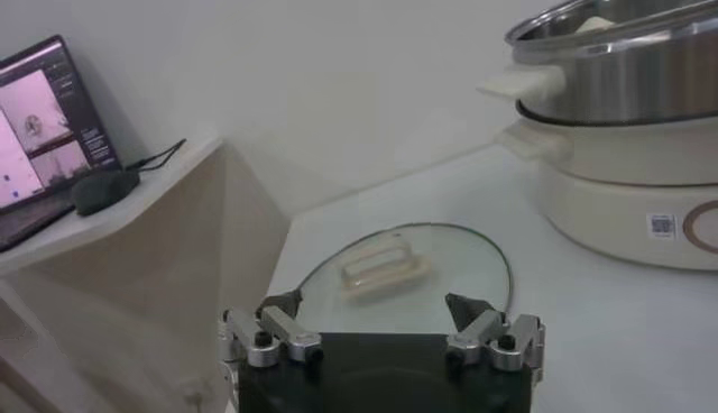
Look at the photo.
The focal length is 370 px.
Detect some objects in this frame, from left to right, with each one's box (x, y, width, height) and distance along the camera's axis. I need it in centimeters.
1. laptop: [0, 36, 121, 217], 65.6 cm
2. black computer mouse: [72, 171, 68, 46], 46.8 cm
3. glass lid: [296, 223, 217, 110], 41.2 cm
4. white electric cooker: [480, 0, 238, 270], 27.8 cm
5. stainless steel steamer pot: [484, 0, 234, 126], 28.3 cm

